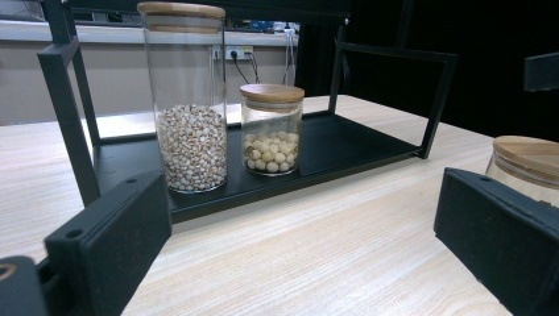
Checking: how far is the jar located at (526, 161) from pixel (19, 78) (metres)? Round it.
That's roughly 1.97 metres.
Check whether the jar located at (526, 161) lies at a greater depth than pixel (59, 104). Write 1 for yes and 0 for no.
1
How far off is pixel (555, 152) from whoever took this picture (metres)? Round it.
It's 0.22 metres away.
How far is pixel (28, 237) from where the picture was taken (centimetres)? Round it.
Estimated at 22 centimetres.
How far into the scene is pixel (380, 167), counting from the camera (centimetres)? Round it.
Looks like 39 centimetres.
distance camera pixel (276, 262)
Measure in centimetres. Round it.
Looks like 22 centimetres.
